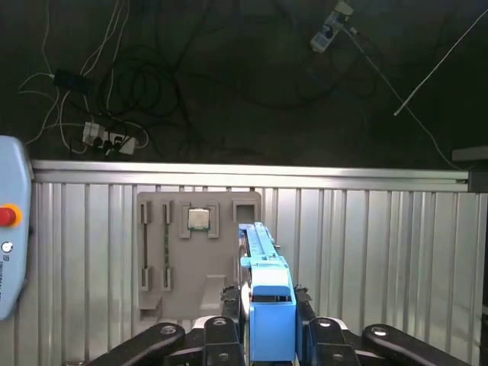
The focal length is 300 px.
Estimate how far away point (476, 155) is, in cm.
124.8
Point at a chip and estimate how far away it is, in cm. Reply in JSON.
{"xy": [200, 219], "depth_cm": 48.8}
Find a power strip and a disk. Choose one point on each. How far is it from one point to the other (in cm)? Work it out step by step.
Power strip: pixel (107, 139), depth ~ 128.3 cm
Disk: pixel (262, 305), depth ~ 13.5 cm
Offset in the image plane ~ 64.6 cm
Depth offset = 128.3 - 13.5 = 114.8 cm
Straight-line distance = sqrt(offset in the image plane**2 + depth offset**2) = sqrt(64.6**2 + 114.8**2) = 131.7 cm
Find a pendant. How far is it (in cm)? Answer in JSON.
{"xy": [11, 236], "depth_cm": 46.5}
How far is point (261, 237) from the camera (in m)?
0.209
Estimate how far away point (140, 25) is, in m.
1.285
